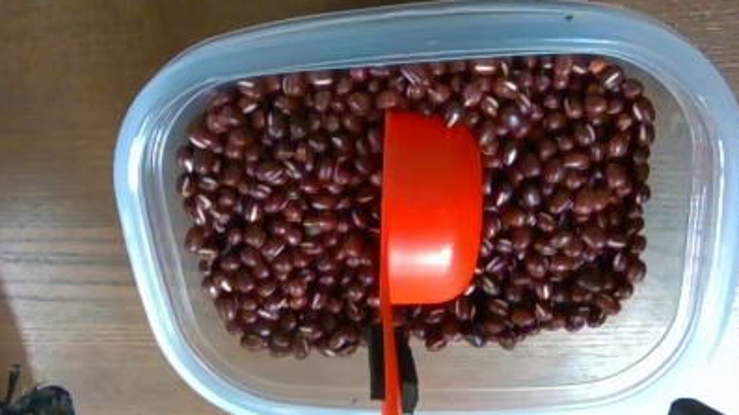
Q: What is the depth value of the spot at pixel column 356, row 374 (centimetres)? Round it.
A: 19
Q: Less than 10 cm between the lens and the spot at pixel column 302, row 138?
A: no
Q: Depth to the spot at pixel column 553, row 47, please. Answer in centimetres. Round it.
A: 14
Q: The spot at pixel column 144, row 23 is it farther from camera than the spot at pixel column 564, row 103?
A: yes
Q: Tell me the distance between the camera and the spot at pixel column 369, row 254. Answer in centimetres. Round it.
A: 18
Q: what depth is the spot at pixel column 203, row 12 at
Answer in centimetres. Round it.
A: 22
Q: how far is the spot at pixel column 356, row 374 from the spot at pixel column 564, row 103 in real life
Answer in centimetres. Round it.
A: 10
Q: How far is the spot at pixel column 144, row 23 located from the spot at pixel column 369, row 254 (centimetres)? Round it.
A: 12
